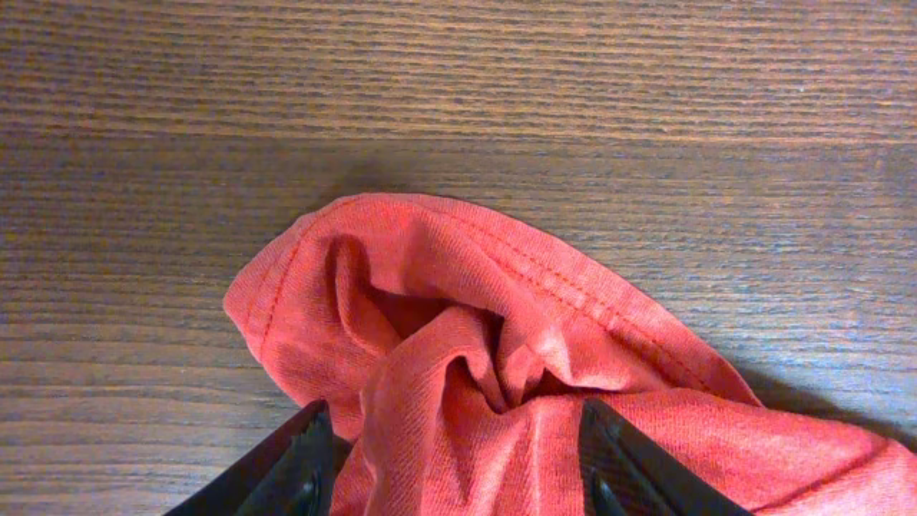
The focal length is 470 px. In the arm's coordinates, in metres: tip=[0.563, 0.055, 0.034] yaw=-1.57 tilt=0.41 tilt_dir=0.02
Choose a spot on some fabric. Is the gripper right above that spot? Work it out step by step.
Fabric: at (421, 314)
Going straight down, the gripper lands at: (457, 394)
Gap right in the image ~ -0.010 m
Gap up in the image ~ 0.018 m
Image right, in the arm's axes = (cos(yaw), sin(yaw)) = (cos(-1.57), sin(-1.57)) = (0.001, -1.000)
Image up, in the arm's axes = (-sin(yaw), cos(yaw)) = (1.000, 0.001)
Move = gap right * image right + gap up * image up = -0.010 * (0.001, -1.000) + 0.018 * (1.000, 0.001) = (0.018, 0.010) m
Goal = tip + move = (0.563, 0.055) + (0.018, 0.010) = (0.581, 0.065) m
Length of the move = sqrt(0.018**2 + 0.010**2) = 0.021 m
Lined up (within 0.02 m)? 0.021 >= 0.02, so no
